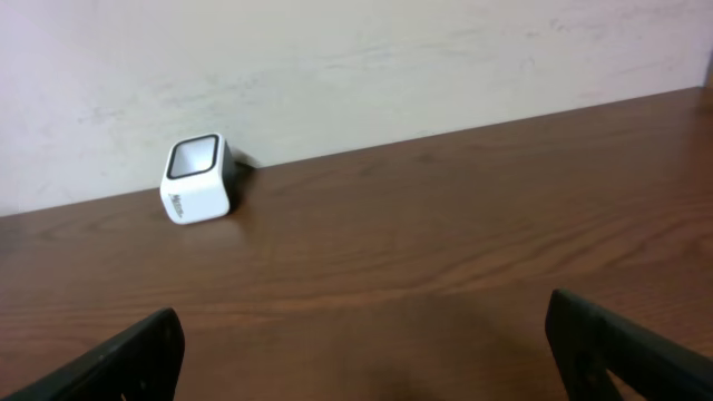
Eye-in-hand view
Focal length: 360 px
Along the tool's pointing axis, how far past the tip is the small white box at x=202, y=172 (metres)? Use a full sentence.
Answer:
Projected onto the approach axis, the distance from the fingertips to the small white box at x=202, y=172 comes to 0.376 m.
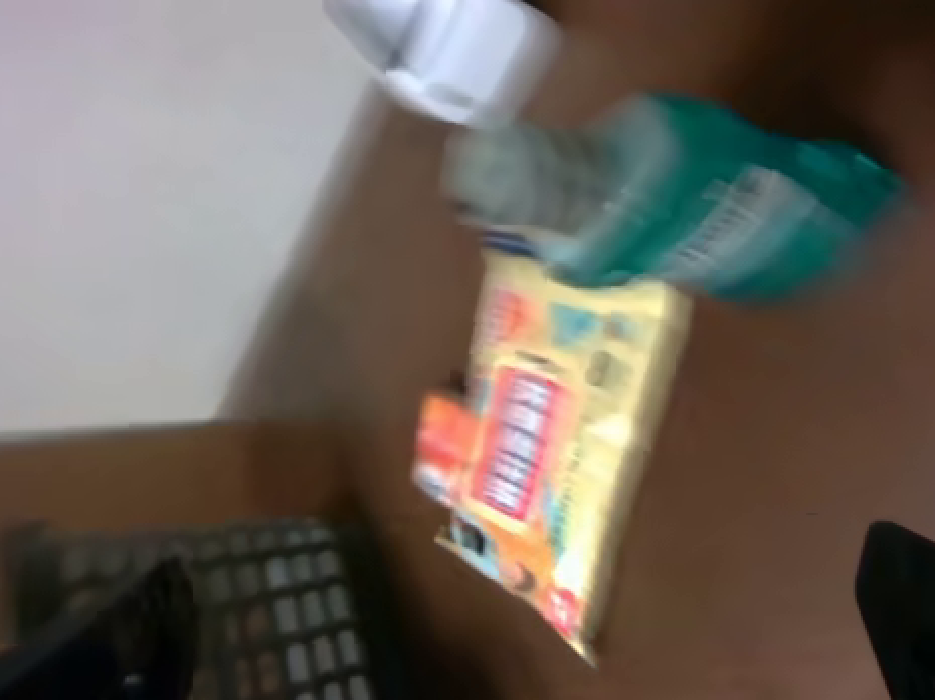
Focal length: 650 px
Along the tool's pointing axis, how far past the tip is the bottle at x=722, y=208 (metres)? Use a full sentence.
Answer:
Projected onto the approach axis, the distance from the fingertips to the bottle at x=722, y=208 comes to 0.129 m.
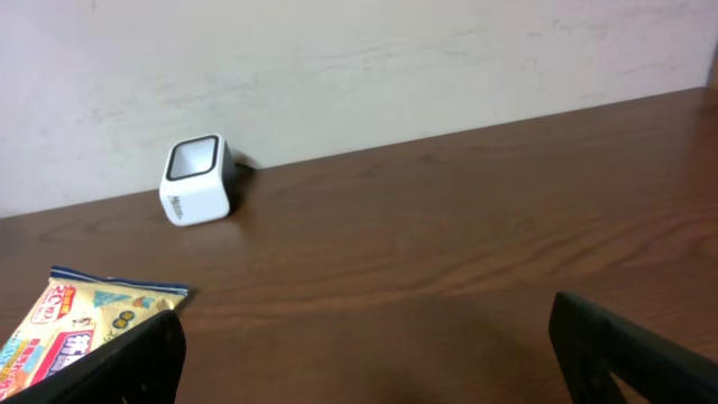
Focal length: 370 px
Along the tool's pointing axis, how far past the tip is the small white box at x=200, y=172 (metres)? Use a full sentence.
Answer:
Projected onto the approach axis, the distance from the fingertips to the small white box at x=200, y=172 comes to 0.378 m.
